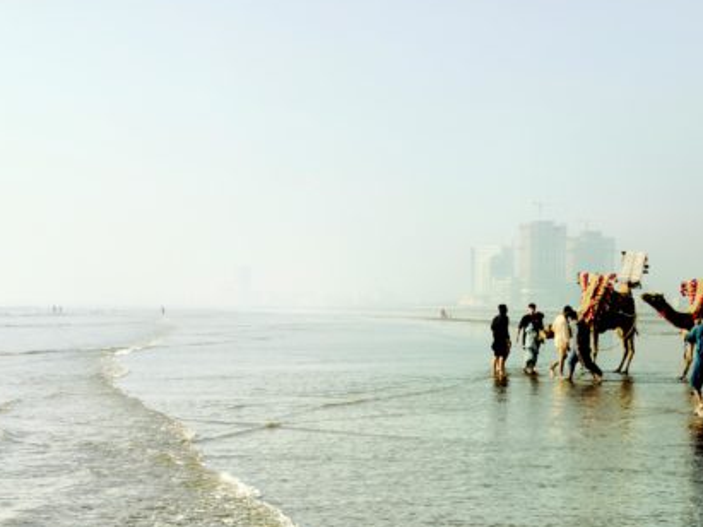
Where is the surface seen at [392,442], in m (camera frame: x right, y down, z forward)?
(0.57, 2.51, 12.68)

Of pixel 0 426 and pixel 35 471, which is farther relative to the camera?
pixel 0 426

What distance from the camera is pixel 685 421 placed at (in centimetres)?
1532

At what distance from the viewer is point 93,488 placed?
30.6 feet

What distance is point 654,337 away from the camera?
60822 millimetres

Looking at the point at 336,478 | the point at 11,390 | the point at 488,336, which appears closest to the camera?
the point at 336,478

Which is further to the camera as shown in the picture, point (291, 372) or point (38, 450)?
point (291, 372)

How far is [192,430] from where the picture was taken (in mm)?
13843

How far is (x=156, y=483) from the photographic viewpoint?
9.52 meters

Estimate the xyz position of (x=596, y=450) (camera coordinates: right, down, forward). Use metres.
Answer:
(3.21, 2.48, 11.94)

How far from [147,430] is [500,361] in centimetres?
1461

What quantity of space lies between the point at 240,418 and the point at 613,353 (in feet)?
90.1

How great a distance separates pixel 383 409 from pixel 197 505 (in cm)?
876

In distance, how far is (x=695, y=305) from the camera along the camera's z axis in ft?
71.2

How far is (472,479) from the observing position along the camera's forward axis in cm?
976

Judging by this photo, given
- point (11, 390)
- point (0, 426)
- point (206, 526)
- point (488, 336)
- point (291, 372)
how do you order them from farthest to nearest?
point (488, 336)
point (291, 372)
point (11, 390)
point (0, 426)
point (206, 526)

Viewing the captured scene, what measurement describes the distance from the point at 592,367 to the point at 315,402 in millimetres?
9908

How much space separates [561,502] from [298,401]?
10103 millimetres

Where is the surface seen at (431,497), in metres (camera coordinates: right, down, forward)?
(0.78, 2.29, 8.84)

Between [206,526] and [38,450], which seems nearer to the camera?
[206,526]

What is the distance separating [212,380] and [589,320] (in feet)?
34.6

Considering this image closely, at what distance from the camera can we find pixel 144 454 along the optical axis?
37.6 feet

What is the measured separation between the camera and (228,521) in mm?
7748
